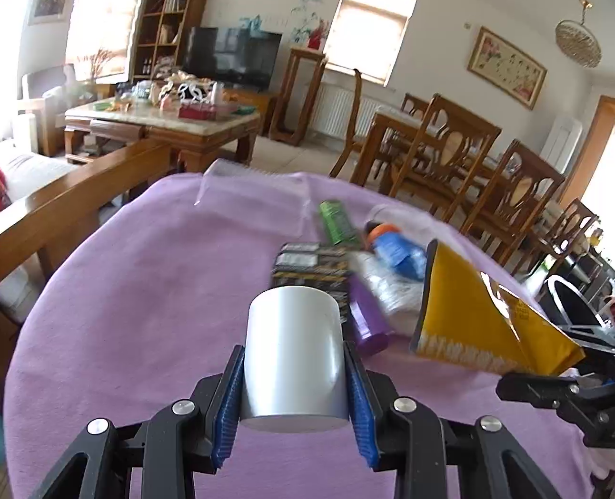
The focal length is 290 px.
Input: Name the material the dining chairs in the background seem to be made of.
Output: Brown wood
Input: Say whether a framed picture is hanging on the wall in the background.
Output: Yes, a framed picture is hanging on the wall.
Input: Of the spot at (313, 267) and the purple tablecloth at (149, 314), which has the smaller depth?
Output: The purple tablecloth.
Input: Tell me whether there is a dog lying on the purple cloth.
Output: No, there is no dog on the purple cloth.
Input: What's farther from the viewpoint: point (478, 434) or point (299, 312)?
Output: Point (299, 312).
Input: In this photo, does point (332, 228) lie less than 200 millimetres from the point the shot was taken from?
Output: No.
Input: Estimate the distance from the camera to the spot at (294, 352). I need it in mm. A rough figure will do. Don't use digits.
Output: Eighty-eight millimetres.
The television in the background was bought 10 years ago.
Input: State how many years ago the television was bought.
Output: The television was bought 10 years ago.
